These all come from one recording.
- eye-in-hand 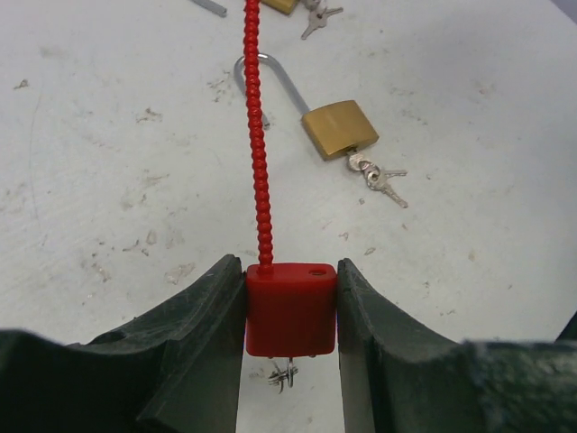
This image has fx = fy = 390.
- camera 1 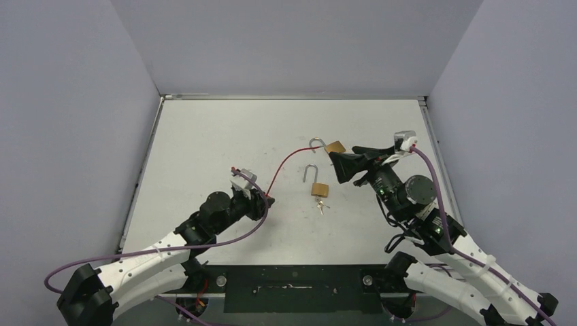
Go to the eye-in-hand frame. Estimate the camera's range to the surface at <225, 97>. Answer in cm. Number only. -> 34.5
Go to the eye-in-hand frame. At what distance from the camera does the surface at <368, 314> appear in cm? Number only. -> 8.8
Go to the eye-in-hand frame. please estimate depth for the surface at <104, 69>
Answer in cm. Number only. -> 32.9
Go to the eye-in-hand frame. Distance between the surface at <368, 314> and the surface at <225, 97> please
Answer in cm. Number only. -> 29.6
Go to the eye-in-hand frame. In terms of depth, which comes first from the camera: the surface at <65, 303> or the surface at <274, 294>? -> surface at <274, 294>
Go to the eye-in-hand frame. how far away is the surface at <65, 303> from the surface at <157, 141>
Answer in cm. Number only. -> 13.6
